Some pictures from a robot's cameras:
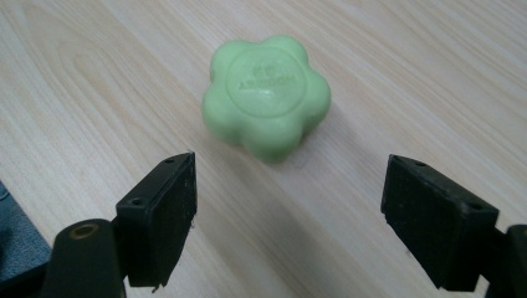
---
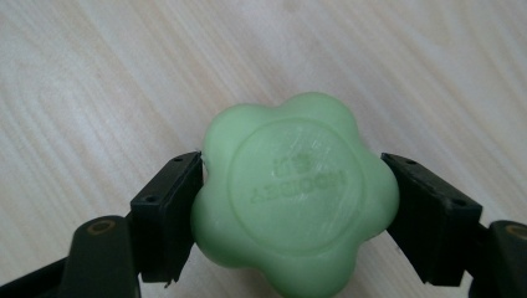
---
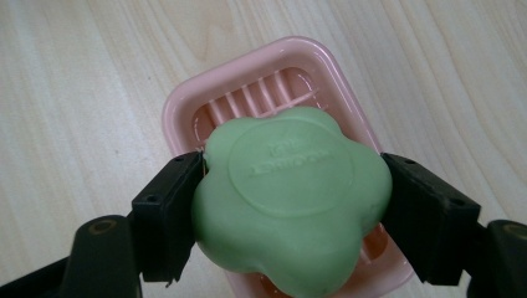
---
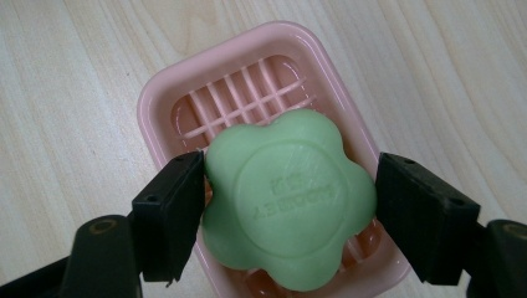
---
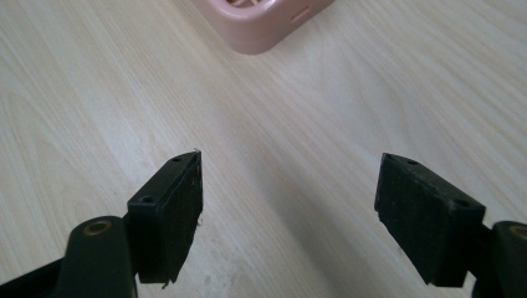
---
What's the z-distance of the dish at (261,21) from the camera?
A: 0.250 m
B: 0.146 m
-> B
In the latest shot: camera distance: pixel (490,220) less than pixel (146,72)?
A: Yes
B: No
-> A
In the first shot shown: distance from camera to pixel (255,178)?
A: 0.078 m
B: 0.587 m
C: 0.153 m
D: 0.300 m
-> C
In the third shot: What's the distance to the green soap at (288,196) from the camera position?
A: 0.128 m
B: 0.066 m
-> B
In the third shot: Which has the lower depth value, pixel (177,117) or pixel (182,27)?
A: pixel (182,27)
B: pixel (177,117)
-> B
